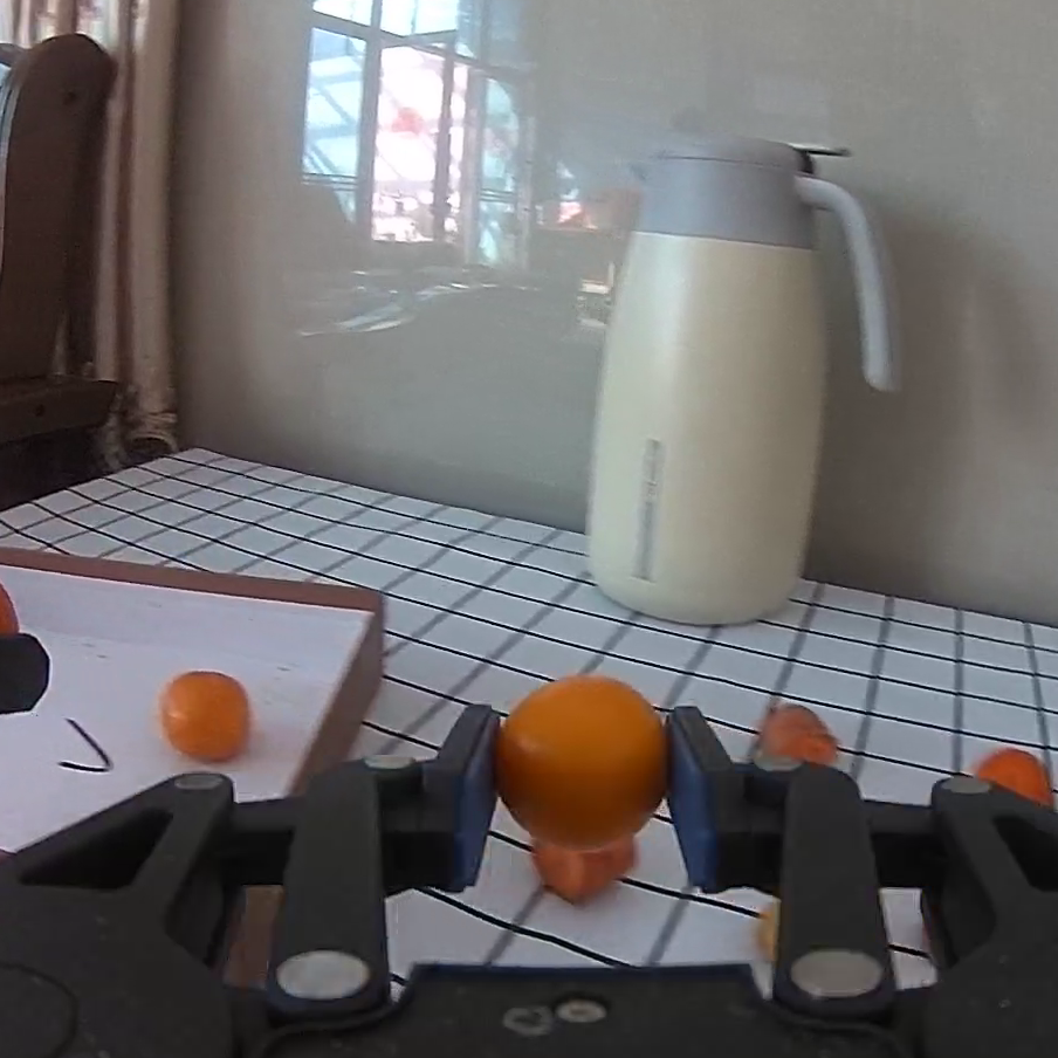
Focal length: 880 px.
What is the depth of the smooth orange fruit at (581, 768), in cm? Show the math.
True span ≈ 2.8 cm
Edges: (581, 675), (581, 850)
Apparent span = 850 - 675 = 175 px
Depth = focal length × true span / apparent span = 880 × 2.8 / 175 = 14.1 cm
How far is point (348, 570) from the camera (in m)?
0.542
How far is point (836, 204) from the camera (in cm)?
43.0
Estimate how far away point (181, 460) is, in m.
0.729
